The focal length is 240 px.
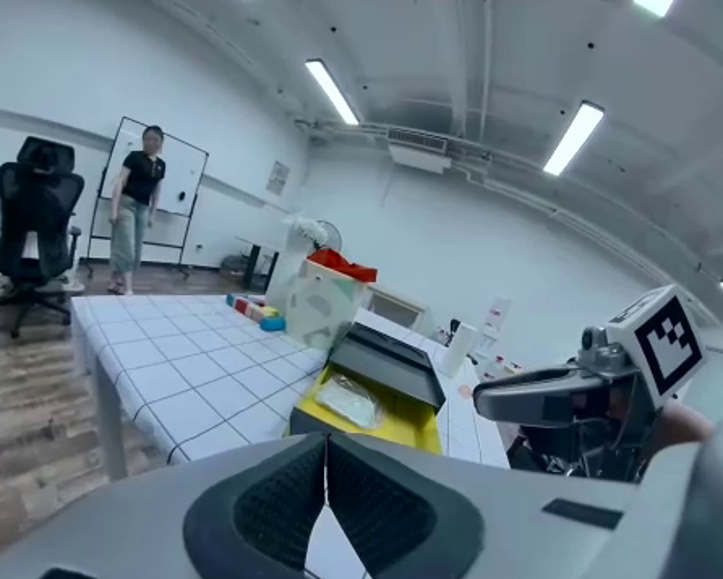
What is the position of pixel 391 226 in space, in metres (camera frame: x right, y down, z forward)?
(0.525, -1.091, 4.230)

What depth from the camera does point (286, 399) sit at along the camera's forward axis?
327 mm

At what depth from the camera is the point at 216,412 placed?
0.238m

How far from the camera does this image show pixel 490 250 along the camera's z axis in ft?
12.297

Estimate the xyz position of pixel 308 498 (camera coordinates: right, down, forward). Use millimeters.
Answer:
(-19, 85, 78)

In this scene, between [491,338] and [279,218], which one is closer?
[491,338]

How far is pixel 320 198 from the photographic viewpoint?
15.287 ft

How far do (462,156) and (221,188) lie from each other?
3.667 m

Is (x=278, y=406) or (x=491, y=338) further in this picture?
(x=491, y=338)

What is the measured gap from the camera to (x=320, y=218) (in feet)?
15.211

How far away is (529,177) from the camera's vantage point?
3.374 meters

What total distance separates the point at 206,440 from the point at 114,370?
0.168 metres

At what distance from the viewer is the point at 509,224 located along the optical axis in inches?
144.64

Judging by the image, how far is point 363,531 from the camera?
0.067m

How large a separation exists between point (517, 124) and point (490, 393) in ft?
13.094

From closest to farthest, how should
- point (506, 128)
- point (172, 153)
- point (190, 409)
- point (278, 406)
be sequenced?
point (190, 409) < point (278, 406) < point (172, 153) < point (506, 128)

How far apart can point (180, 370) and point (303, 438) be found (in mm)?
294

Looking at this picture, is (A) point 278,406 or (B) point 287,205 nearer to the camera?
(A) point 278,406

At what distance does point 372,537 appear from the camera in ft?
0.209

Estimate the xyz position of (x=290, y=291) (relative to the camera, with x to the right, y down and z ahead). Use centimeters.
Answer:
(-17.5, 0.3, 59.2)

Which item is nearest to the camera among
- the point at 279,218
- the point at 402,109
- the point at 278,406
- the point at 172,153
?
the point at 278,406

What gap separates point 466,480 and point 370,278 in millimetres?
528

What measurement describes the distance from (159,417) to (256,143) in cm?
434.3
